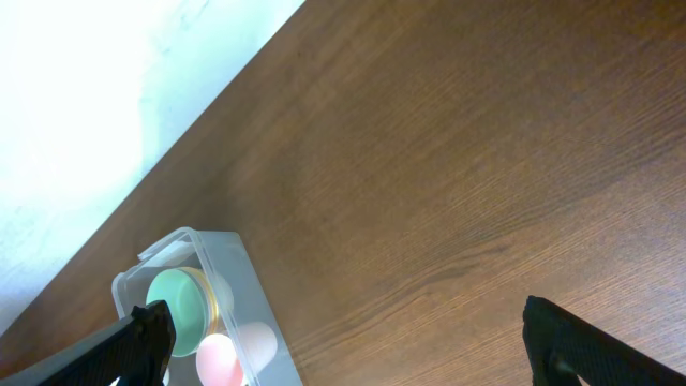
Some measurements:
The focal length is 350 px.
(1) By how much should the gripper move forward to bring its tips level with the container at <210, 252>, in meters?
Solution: about 0.305 m
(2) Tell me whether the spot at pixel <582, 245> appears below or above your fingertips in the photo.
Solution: above
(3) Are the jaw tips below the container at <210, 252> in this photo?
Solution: yes
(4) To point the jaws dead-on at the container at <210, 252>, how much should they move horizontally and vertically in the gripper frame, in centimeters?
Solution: left: 17.0 cm; down: 18.8 cm
